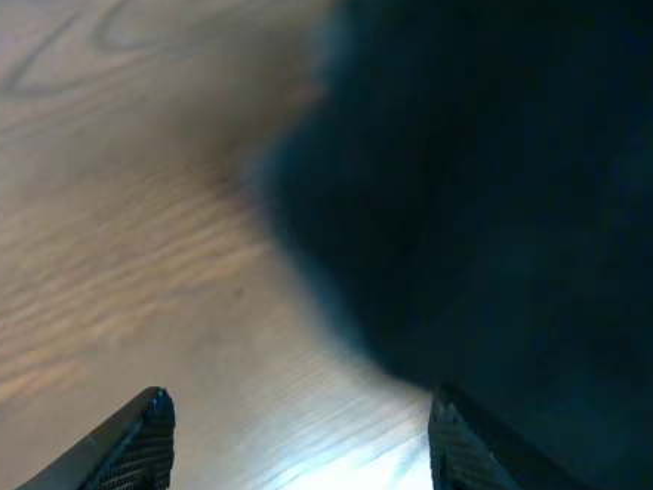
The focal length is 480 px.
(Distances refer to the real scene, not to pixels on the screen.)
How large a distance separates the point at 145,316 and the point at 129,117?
0.173 m

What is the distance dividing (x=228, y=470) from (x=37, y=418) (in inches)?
5.89

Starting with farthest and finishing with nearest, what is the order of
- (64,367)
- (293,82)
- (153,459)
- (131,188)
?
1. (293,82)
2. (131,188)
3. (64,367)
4. (153,459)

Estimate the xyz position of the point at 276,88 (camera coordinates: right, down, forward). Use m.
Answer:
(-0.045, -0.138, 0.418)

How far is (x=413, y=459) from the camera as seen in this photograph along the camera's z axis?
1.172ft

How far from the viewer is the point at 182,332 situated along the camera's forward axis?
367mm

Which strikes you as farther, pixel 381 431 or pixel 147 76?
pixel 147 76

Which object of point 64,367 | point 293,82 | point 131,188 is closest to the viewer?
point 64,367

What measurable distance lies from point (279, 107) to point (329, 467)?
0.955 ft

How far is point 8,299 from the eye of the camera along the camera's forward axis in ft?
1.195

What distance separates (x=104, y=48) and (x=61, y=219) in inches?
6.41

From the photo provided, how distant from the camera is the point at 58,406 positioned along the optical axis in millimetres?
349

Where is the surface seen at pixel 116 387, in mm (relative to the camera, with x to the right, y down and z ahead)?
(-160, 108, 355)

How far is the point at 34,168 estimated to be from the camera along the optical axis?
1.277 feet

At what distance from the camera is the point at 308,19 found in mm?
435

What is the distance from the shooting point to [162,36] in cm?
42.3

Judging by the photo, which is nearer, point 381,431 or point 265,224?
point 381,431

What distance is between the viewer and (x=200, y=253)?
38.2 cm

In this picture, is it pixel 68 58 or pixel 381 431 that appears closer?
pixel 381 431

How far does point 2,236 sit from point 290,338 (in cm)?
25.2

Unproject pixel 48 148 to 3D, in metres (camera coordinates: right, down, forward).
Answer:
(-0.239, -0.083, 0.394)

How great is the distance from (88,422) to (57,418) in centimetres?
2.4

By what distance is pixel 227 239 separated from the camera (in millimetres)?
386
